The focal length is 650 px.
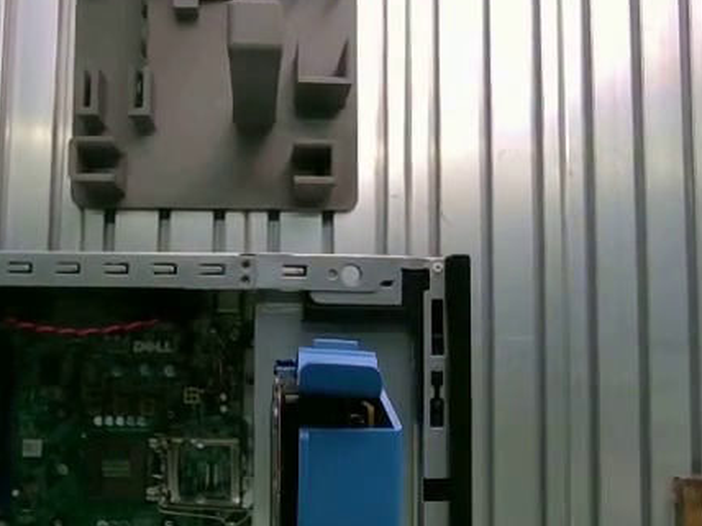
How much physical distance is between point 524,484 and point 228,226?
11.24 inches

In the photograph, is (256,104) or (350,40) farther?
(350,40)

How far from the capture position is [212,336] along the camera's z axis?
440mm

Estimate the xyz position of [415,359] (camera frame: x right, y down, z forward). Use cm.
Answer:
(3.1, 4.7, 31.4)

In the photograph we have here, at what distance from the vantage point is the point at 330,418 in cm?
13.6

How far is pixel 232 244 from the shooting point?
0.466 meters

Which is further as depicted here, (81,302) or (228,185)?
(228,185)

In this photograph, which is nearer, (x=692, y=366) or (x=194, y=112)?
(x=194, y=112)

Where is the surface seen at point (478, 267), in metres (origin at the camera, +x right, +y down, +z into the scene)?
(0.093, 0.004, 0.491)

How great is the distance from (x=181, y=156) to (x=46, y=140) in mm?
99

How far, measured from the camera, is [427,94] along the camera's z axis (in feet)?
1.655

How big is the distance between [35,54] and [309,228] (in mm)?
239

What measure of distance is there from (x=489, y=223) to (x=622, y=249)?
4.07 inches

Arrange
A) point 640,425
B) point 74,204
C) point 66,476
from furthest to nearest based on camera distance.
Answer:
point 640,425 > point 74,204 > point 66,476

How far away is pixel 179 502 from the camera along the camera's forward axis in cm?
42.0

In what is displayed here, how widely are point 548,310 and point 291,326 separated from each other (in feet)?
0.835

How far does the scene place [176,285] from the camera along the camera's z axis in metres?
0.290

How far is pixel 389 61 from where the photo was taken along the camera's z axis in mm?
503

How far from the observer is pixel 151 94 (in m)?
0.456

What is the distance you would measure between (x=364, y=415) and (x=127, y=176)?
0.370 meters

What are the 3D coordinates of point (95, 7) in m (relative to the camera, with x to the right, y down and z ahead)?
(-0.187, -0.187, 0.467)

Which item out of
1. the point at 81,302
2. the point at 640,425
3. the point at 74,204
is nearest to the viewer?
the point at 81,302

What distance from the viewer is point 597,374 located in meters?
0.496
